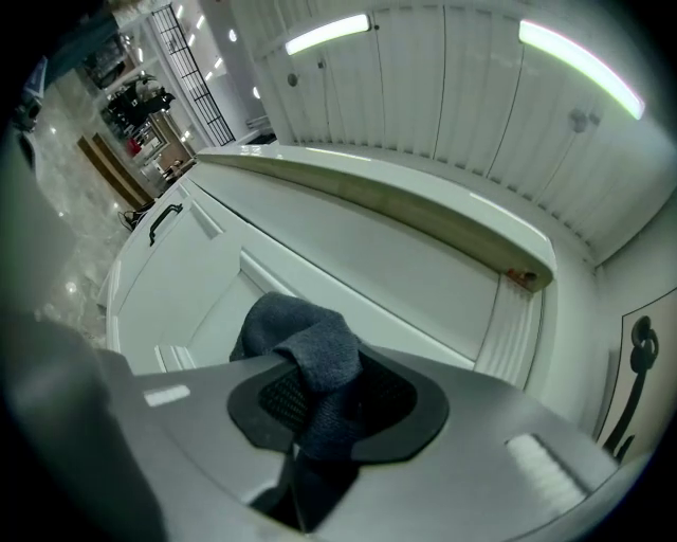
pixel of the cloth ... 312,361
